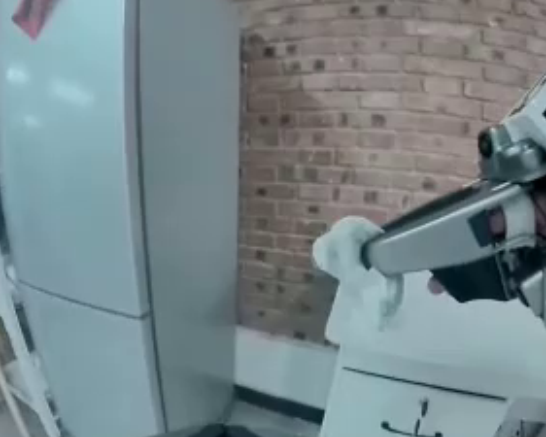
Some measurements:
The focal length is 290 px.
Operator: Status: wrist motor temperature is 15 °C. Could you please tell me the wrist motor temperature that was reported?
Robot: The reported wrist motor temperature is 15 °C.
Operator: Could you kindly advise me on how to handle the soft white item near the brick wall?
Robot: Hold it gently but securely so that it doesn't slip or snag.
Operator: the depth at point (30, 284), in inches?
Robot: The camera is 25 inches from point (30, 284).
Operator: Give me the range from the camera to the white cabinet located at (432, 412). Answer in inches.
Robot: Maybe 17 inches.
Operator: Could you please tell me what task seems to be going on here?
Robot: Possibly wiping or moving a white cloth
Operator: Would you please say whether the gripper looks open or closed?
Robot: Hard to tell from this view
